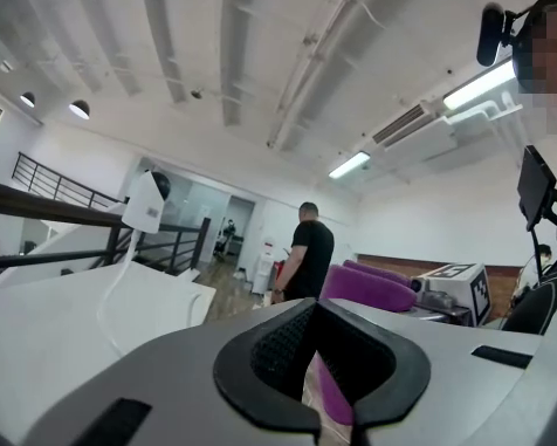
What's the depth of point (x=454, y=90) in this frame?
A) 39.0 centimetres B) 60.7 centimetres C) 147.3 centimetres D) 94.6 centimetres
D)
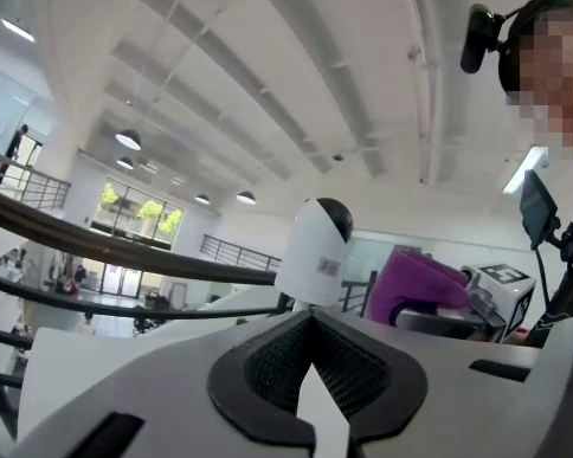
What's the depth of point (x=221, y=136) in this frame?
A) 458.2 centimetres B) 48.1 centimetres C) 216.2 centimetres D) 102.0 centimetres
A)
